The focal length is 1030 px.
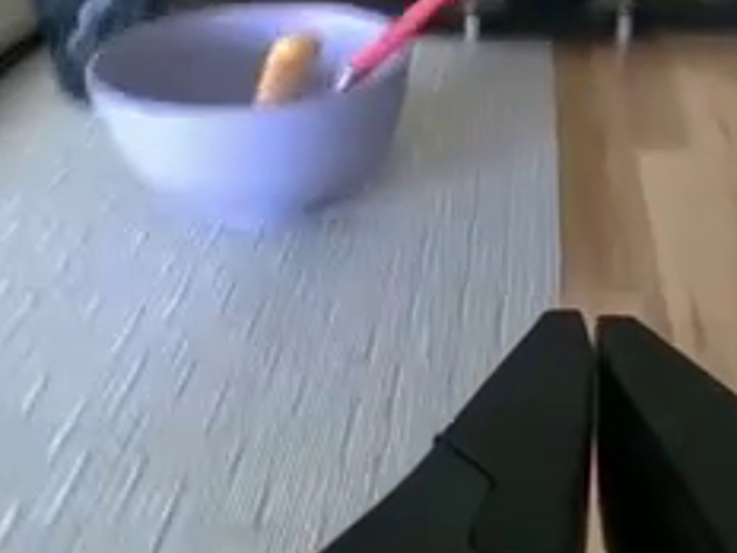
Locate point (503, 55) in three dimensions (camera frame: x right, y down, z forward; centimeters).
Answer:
(9.4, -15.3, 69.8)

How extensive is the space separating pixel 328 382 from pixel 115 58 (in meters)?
0.22

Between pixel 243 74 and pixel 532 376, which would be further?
pixel 243 74

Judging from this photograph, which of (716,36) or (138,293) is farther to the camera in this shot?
(716,36)

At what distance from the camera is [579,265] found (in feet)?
1.49

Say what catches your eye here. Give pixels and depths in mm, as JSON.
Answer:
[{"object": "bowl", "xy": [246, 116], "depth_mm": 437}]

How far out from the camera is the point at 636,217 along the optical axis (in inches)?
19.13

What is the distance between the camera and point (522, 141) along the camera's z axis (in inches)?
22.61

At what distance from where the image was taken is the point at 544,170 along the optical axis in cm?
53.9

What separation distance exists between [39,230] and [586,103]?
0.31 meters

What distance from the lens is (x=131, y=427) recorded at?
39.0 centimetres

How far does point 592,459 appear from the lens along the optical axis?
8.4 cm

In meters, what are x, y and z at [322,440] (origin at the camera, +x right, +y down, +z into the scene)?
(-0.015, 0.057, 0.373)

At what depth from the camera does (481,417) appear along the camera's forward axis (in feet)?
0.27

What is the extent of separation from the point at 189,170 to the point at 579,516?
16.33 inches

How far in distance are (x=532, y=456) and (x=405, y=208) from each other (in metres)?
0.45

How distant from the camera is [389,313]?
0.44 m

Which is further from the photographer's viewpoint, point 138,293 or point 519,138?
point 519,138
